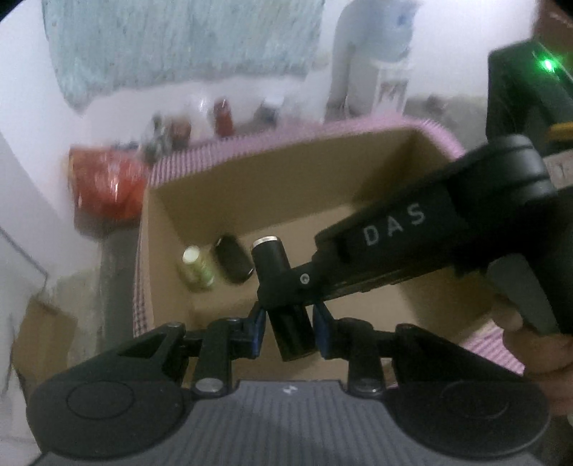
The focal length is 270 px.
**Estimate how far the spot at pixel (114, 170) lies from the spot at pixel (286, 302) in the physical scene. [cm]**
91.3 cm

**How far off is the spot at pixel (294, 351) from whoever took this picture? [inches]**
5.1 in

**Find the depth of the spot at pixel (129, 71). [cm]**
81.7 cm

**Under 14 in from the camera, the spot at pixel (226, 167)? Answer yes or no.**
yes

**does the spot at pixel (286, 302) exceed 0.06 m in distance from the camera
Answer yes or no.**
yes

